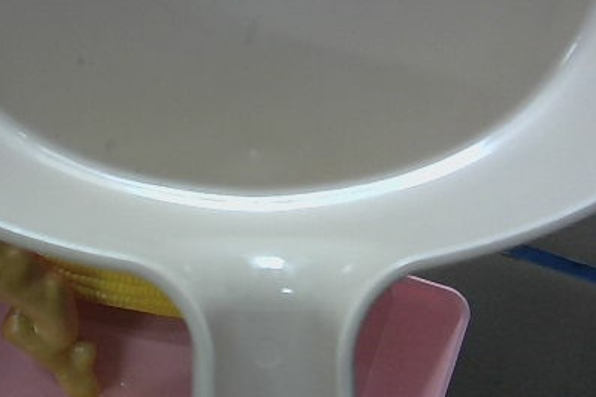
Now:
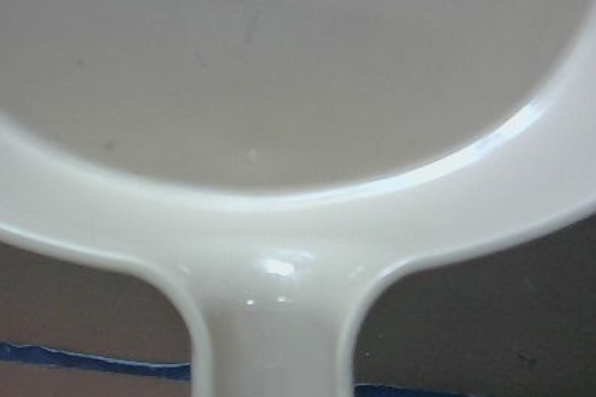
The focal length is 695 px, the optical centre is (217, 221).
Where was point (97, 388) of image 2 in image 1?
hidden
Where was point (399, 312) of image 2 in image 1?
hidden
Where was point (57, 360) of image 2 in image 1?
hidden
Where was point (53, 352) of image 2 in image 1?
hidden
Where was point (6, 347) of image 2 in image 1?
hidden
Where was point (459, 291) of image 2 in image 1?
hidden
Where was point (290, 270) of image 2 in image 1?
moved
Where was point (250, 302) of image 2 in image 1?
moved
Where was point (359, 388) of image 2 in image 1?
hidden
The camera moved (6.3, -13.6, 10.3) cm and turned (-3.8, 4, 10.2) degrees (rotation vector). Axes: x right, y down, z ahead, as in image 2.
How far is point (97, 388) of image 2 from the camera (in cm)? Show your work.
Match in image 1: hidden, so can't triangulate
Depth ≈ 34.8 cm
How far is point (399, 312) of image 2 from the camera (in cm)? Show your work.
Match in image 1: hidden, so can't triangulate
Depth ≈ 35.8 cm
